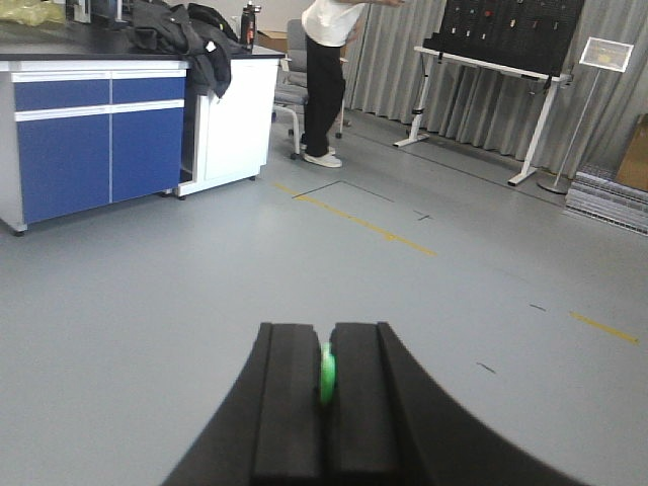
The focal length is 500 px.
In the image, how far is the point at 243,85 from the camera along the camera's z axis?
2677 mm

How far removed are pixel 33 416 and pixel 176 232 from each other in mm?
1126

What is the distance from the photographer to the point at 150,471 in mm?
1225

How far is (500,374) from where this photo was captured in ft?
5.890

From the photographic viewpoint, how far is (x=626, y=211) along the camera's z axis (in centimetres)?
344.3

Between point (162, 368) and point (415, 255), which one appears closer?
point (162, 368)

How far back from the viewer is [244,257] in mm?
2221

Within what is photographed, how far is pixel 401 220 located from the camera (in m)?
2.908

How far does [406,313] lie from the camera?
2039 millimetres

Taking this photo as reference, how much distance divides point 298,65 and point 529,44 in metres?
1.817

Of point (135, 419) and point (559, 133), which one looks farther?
point (559, 133)

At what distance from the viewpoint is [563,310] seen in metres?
2.285

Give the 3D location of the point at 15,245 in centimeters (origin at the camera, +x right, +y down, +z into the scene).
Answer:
(-123.8, 7.1, 202.3)

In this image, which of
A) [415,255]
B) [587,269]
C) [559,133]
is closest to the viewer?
[415,255]

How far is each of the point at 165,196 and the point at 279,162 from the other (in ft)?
3.381

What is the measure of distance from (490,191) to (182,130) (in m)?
2.256

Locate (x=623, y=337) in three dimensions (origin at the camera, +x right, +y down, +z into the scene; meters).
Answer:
(1.277, 0.471, 2.166)

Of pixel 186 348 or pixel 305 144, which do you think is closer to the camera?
pixel 186 348

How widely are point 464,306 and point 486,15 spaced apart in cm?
253.1

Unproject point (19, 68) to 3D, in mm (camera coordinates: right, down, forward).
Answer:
(-1082, -567, 1789)

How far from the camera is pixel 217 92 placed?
8.120 feet

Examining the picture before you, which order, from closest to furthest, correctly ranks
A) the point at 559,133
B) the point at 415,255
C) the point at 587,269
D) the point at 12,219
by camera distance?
the point at 12,219 < the point at 415,255 < the point at 587,269 < the point at 559,133

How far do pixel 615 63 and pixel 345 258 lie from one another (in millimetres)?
2556
